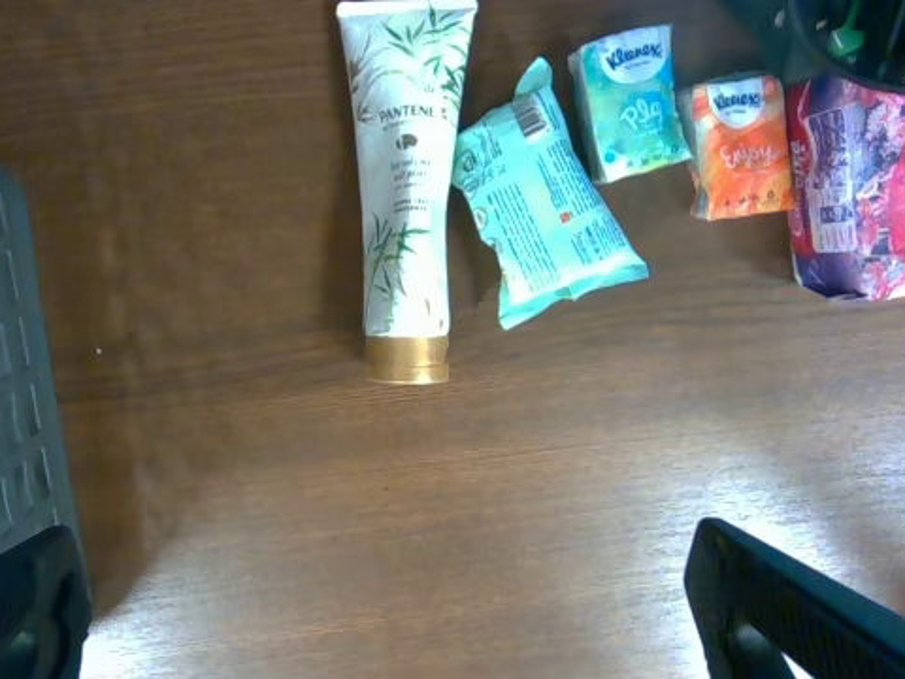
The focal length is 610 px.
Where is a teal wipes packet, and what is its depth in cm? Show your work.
Pixel: (549, 229)
Edges: (503, 108), (575, 299)
Size in the image = √((575 - 503)² + (299 - 108)²) = 204 px
True size ≈ 11.0 cm
Depth = focal length × true size / size in the image = 610 × 11.0 / 204 = 32.9 cm
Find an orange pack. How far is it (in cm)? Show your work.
Pixel: (734, 110)
Edges: (728, 80), (745, 215)
Size in the image = √((745 - 728)² + (215 - 80)²) = 136 px
True size ≈ 7.3 cm
Depth = focal length × true size / size in the image = 610 × 7.3 / 136 = 32.7 cm
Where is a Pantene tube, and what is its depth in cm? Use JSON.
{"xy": [408, 36], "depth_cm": 32.8}
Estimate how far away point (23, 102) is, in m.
0.355
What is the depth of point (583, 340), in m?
0.378
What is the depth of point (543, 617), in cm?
40.6
